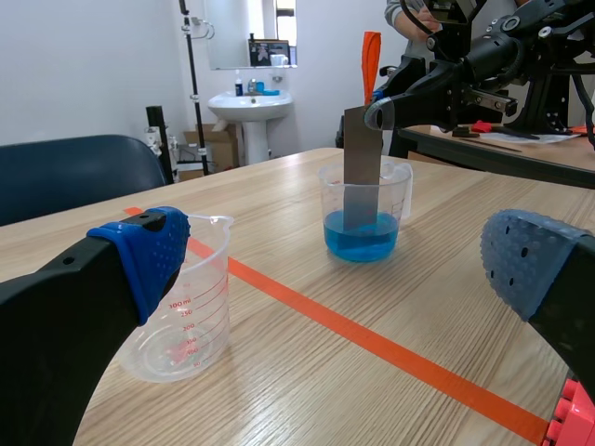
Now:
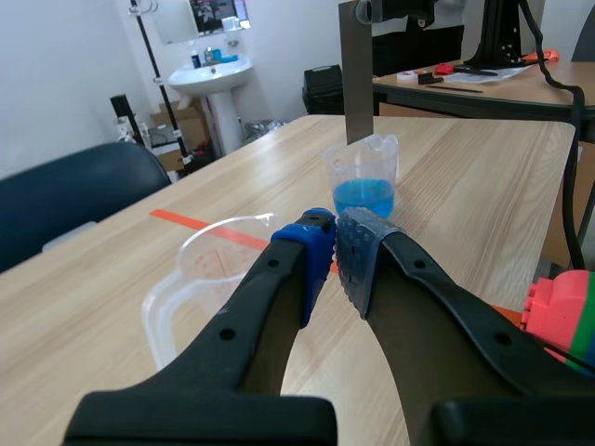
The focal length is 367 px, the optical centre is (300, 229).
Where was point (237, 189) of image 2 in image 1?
[227, 201]
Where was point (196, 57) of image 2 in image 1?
[240, 85]
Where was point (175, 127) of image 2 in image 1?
[201, 145]
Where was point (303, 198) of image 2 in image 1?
[294, 222]
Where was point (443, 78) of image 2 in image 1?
[480, 135]
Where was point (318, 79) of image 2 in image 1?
hidden
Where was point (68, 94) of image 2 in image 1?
[109, 97]
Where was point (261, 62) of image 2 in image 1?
[301, 101]
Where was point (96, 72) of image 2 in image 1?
[141, 82]
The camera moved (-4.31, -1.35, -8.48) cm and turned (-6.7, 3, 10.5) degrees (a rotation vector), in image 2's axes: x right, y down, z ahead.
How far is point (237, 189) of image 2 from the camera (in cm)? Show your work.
Same point in image 1: (227, 201)
Lens distortion: small
With the camera's turn undone = (227, 201) rotated by (6.7, -3, -10.5) degrees = (198, 173)
Disparity in x = 198 − 237 = -39 px
Pixels from centre = 198 − 300 = -102 px
Depth = (focal length × move right − pixels from centre × move ahead) ÷ disparity = (367 × (-4.31) − (-102) × (-8.48)) ÷ (-39) = (-1581.77 − 864.96) ÷ (-39) = -2446.73 ÷ (-39) = 62.7 cm
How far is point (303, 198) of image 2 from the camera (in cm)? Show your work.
Same point in image 1: (294, 222)
Lens distortion: small
With the camera's turn undone = (294, 222) rotated by (6.7, -3, -10.5) degrees = (270, 182)
Disparity in x = 270 − 303 = -33 px
Pixels from centre = 270 − 300 = -30 px
Depth = (focal length × move right − pixels from centre × move ahead) ÷ disparity = (367 × (-4.31) − (-30) × (-8.48)) ÷ (-33) = (-1581.77 − 254.4) ÷ (-33) = -1836.17 ÷ (-33) = 55.6 cm
